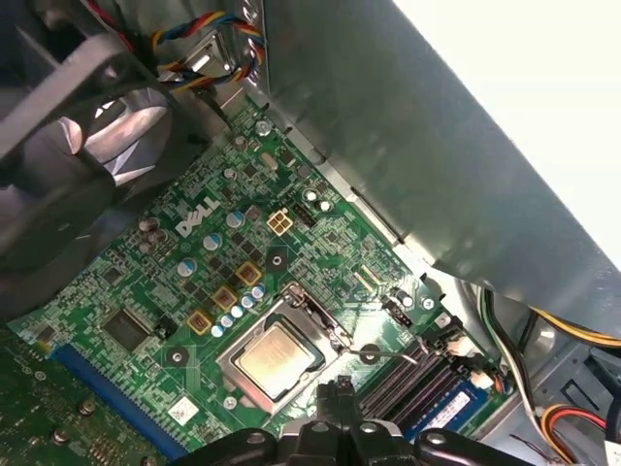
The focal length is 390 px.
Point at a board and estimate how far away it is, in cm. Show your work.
Location: (331, 251)
Edge pixels: (136, 404), (349, 204)
Span in pixels = sqrt((349 - 136)^2 + (404 - 204)^2) = 292 px
True span ≈ 15.9 cm
Depth = focal length * true span / span in pixels = 390 * 15.9 / 292 = 21.2 cm
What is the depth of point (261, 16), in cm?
12.0
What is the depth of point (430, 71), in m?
0.073
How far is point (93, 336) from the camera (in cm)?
20.3
